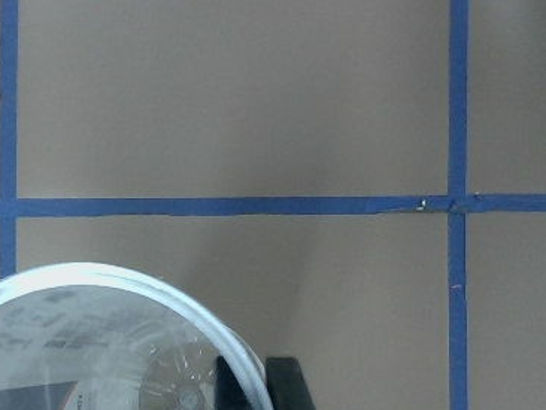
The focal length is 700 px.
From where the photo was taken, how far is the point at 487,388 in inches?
15.10

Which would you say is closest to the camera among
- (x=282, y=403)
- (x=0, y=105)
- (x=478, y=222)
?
(x=282, y=403)

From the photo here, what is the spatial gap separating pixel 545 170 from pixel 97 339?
0.274m

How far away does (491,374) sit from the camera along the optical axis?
38.5cm

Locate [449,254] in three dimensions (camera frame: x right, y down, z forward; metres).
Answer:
(0.095, 0.027, 0.387)

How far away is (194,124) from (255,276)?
8.8cm

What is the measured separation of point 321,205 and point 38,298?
0.224m

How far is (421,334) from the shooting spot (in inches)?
15.02

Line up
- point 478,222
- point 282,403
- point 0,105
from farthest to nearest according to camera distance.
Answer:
point 478,222, point 0,105, point 282,403

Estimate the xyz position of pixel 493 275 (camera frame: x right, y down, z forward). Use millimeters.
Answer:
(118, 38, 389)

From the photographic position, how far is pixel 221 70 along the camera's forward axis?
38.0cm

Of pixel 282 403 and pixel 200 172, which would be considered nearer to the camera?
pixel 282 403

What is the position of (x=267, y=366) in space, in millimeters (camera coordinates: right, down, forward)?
(-1, 38, 162)

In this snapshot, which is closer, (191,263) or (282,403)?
(282,403)

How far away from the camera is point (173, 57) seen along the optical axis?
1.237 feet

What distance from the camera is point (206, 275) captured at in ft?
1.214

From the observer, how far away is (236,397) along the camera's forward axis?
0.462ft

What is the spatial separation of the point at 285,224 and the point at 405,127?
0.084 meters

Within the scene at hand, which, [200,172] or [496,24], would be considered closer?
[200,172]

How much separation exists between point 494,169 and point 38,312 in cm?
27.6

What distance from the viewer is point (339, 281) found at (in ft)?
1.242

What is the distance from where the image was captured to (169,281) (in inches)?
14.46

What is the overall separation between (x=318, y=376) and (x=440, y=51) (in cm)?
18.9
